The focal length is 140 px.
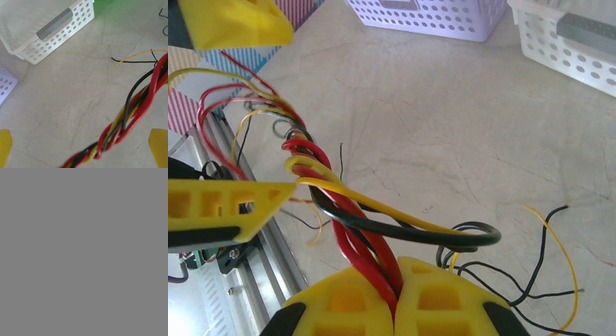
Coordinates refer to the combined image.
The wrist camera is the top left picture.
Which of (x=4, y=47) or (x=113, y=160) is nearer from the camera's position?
(x=113, y=160)

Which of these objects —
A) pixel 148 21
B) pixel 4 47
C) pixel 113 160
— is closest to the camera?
pixel 113 160

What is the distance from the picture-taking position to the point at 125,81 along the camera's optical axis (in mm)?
282

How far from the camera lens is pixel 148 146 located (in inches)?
9.55

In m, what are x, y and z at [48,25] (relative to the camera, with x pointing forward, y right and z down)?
(0.256, -0.068, -0.111)

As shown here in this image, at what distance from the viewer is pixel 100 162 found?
251 mm

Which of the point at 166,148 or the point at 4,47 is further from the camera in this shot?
the point at 4,47

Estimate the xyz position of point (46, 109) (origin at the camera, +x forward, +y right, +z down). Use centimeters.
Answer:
(30.0, -8.2, 5.6)

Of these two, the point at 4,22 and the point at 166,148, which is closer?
the point at 166,148

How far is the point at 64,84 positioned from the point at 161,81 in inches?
9.80

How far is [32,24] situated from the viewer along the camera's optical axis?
1.218ft

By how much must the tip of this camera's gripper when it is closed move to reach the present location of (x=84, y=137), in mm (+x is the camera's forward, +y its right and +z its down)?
(176, 4, 69)

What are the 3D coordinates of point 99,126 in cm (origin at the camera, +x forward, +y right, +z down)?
(26.8, 3.0, 8.2)

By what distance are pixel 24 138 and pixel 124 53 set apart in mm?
282

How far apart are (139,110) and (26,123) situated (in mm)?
283

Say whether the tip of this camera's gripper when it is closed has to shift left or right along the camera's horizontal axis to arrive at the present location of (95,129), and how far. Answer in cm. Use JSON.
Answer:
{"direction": "right", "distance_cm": 2.4}

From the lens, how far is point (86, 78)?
0.984ft

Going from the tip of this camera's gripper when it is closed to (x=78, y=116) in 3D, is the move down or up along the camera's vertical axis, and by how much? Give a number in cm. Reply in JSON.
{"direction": "down", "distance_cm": 3.1}

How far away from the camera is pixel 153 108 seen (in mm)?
258

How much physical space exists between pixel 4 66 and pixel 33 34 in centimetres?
11.6

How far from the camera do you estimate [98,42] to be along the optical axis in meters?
0.32

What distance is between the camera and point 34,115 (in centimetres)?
30.2

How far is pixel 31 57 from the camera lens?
299mm

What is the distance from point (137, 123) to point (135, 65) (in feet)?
0.38

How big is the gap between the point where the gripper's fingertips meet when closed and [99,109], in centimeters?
18.8

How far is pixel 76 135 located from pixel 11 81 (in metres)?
0.19

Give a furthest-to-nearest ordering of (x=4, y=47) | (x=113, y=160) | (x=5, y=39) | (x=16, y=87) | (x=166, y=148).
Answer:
(x=4, y=47) → (x=16, y=87) → (x=5, y=39) → (x=113, y=160) → (x=166, y=148)
